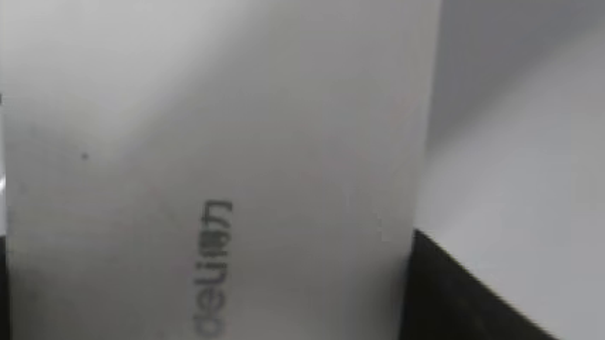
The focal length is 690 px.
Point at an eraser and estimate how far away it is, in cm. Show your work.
Location: (209, 105)
Edges: (6, 160), (421, 160)
Apparent span = 421 - 6 = 415 px
Actual span ≈ 6.3 cm
Depth = focal length × actual span / apparent span = 690 × 6.3 / 415 = 10.5 cm
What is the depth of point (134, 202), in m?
0.107
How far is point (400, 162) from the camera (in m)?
0.107
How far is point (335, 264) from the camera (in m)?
0.110
